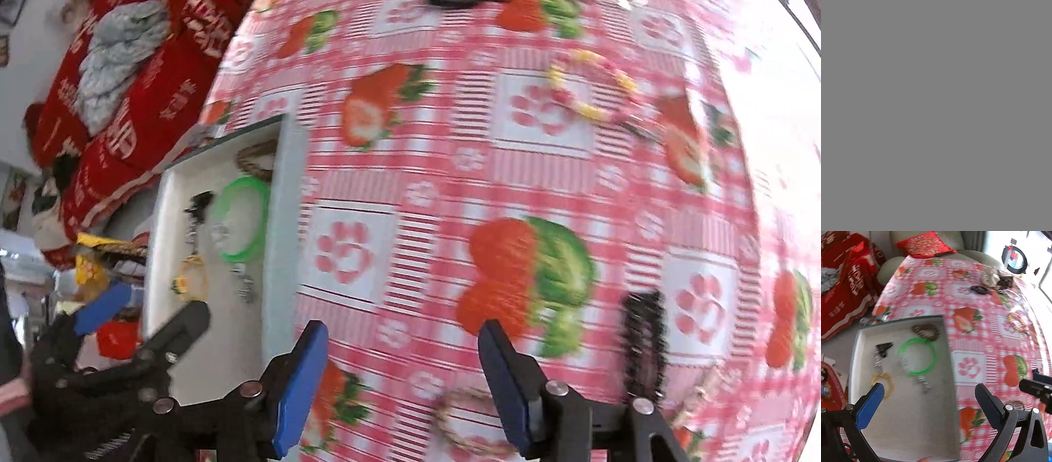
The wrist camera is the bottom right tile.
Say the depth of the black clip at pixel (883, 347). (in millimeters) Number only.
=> 217
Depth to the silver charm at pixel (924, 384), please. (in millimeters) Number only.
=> 198
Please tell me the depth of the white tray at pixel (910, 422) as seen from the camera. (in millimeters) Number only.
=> 166
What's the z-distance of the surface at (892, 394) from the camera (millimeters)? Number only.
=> 188
